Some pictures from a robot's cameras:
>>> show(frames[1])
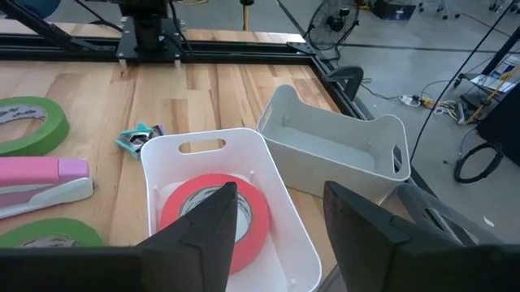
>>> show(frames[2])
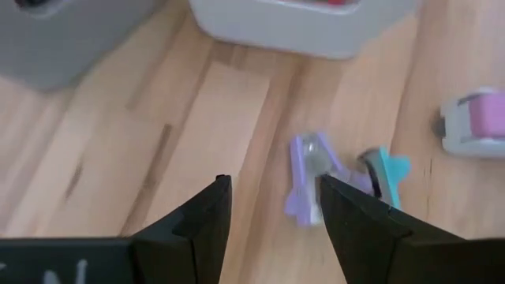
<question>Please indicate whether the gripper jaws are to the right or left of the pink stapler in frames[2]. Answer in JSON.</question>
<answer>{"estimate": "left"}</answer>
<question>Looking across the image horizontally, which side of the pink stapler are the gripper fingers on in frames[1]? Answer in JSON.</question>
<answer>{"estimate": "right"}</answer>
